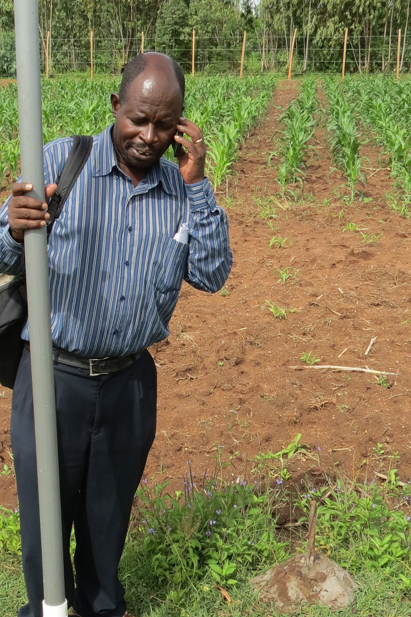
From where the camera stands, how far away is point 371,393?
186 inches

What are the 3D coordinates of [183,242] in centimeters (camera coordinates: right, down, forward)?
(-7, -20, 241)

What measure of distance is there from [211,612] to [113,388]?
1137mm

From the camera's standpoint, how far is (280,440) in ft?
13.9

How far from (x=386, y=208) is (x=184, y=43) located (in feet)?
95.9

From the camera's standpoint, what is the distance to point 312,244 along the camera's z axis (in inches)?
295

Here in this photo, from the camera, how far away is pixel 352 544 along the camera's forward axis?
11.0 ft

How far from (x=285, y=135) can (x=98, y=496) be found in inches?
383

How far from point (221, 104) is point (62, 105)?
105 inches

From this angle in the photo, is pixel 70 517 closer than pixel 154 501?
Yes

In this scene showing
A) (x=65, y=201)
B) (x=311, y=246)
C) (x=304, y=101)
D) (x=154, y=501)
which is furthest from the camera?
(x=304, y=101)

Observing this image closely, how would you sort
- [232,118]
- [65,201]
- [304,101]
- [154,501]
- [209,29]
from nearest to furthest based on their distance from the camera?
[65,201] → [154,501] → [232,118] → [304,101] → [209,29]

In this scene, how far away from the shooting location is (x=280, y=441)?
4238 millimetres

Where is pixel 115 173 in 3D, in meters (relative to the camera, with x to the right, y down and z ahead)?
(-0.27, -0.40, 2.34)

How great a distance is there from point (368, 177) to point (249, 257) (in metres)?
3.88

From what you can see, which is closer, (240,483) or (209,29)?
(240,483)

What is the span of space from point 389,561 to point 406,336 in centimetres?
245

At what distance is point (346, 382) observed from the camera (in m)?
4.86

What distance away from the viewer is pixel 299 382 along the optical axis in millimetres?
4841

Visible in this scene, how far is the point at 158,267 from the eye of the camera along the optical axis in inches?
94.1

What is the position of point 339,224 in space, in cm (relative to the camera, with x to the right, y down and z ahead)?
(133, -83, 822)

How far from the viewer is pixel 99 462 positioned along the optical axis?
2537mm

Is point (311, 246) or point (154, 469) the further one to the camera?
point (311, 246)
